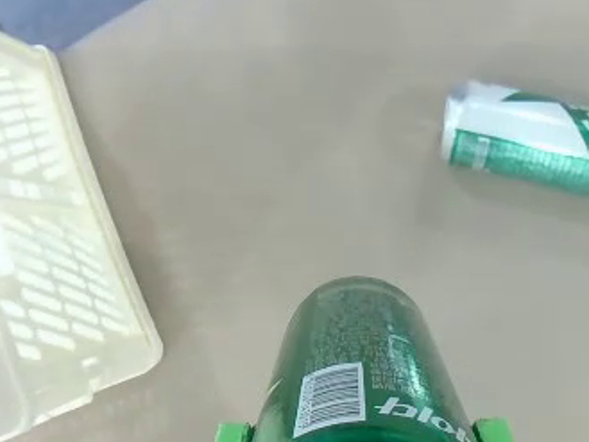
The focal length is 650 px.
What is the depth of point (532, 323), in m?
0.395
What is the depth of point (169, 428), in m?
0.437
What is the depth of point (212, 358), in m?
0.429
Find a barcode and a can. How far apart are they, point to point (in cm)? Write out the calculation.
Barcode: pixel (332, 399), depth ≈ 12.0 cm
Can: pixel (505, 131), depth ≈ 34.9 cm
Difference across the image ≈ 14.6 cm
Depth difference = 34.9 - 12.0 = 22.9 cm
Straight-line distance = √(difference across the image² + depth difference²) = √(14.6² + 22.9²) = 27.2 cm
